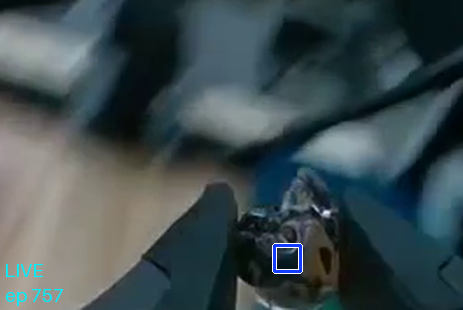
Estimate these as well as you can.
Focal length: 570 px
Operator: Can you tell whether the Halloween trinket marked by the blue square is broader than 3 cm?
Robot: No.
